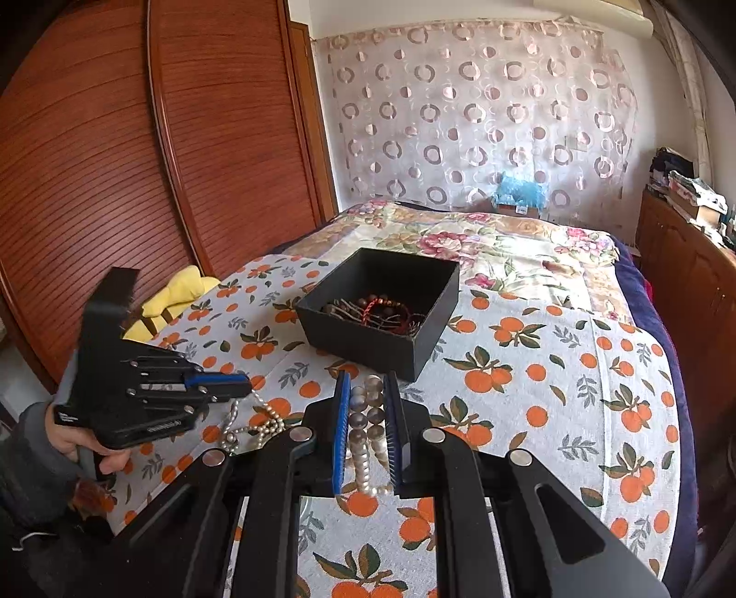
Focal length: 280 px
The scene depth at the yellow cushion at (177,294) is 62.7 cm.
The scene depth at the wooden wardrobe at (137,183) is 61.6 cm.
The estimated distance from the wooden wardrobe at (137,183) to the yellow cushion at (177,294) is 43.3 cm.
The picture puts pixel (373,245) at a depth of 118.7 cm.
Relative to the camera, the black box at (381,343) sits at a depth of 23.5 cm.
